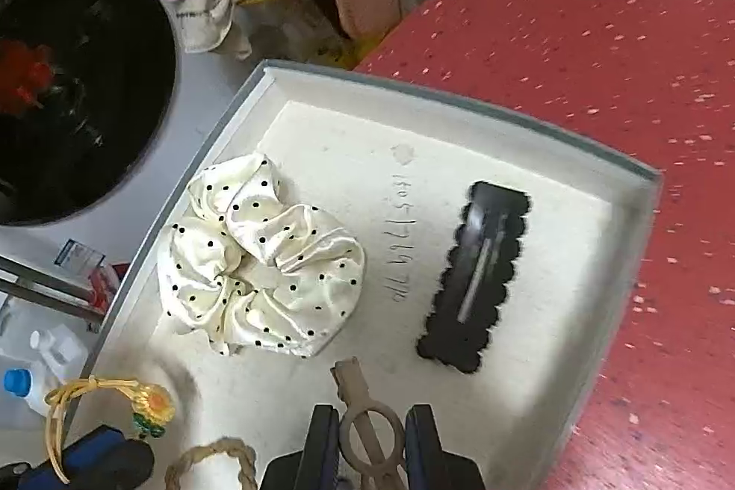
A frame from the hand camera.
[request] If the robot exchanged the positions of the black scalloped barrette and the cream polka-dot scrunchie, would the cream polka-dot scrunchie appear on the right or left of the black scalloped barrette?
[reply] Right.
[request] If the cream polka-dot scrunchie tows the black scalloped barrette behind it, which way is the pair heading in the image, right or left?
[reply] Left.
